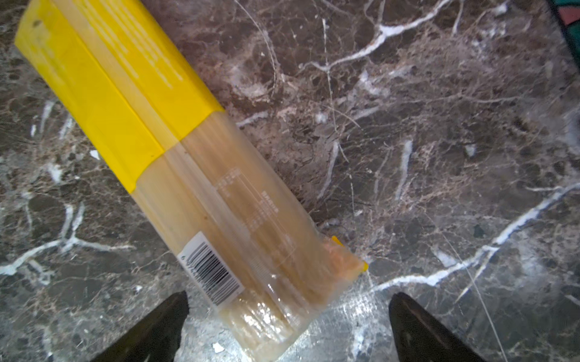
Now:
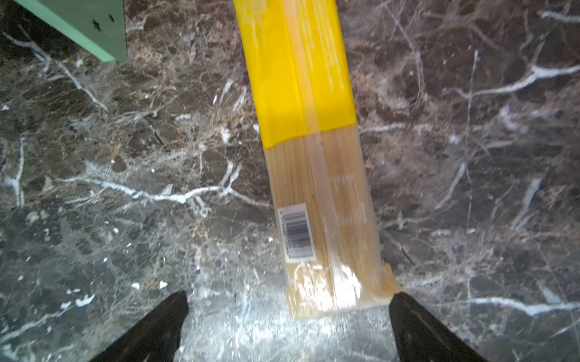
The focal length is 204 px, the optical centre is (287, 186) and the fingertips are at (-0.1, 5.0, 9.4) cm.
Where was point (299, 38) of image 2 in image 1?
[104, 48]
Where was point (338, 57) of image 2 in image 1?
[161, 50]
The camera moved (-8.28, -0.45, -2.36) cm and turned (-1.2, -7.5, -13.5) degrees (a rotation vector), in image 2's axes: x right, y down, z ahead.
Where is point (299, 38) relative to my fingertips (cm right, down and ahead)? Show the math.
Same point in image 1: (104, 48)
Lens distortion: small
With the camera's turn undone = (104, 48) rotated by (1.2, 7.5, 13.5) degrees = (178, 21)
Shift in x = 178 - 299 = -121 px
Pixels from centre = 178 - 287 = -109 px
Depth = (focal length × move right - pixels from centre × move ahead) / shift = (204 × (-8.28) - (-109) × (-2.36)) / (-121) = (-1689.12 - 257.24) / (-121) = -1946.36 / (-121) = 16.1 cm
Right of the camera ≈ 1.0 cm
Down from the camera ≈ -11.0 cm
Offset = (right, down, depth) - fingertips = (1.0, -11.0, 16.1) - (-0.1, 5.0, 9.4) = (1.1, -16.0, 6.7) cm
Between the fingers? no
